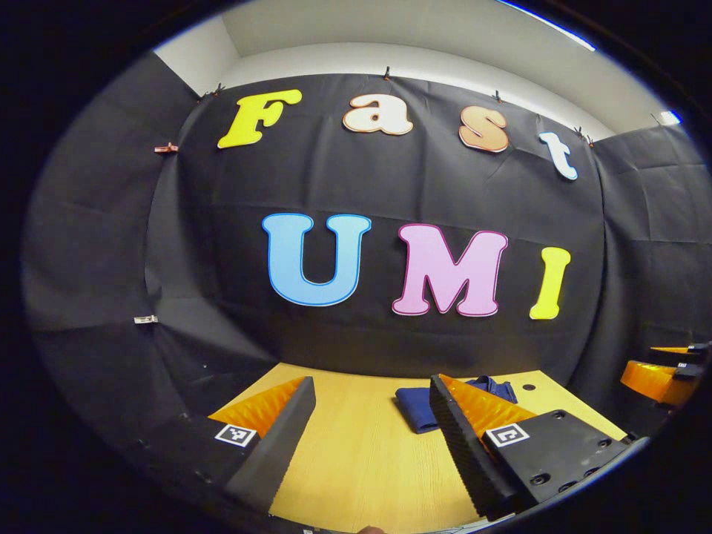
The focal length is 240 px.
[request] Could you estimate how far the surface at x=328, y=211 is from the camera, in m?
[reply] Roughly 0.778 meters
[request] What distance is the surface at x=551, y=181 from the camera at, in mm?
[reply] Roughly 688 millimeters
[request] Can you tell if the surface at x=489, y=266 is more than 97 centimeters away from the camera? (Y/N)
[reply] N
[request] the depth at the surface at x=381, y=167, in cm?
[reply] Roughly 75.2 centimeters
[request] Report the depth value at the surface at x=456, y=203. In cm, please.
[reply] Roughly 73.8 centimeters
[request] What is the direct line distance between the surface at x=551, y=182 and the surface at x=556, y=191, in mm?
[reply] Roughly 49 millimeters
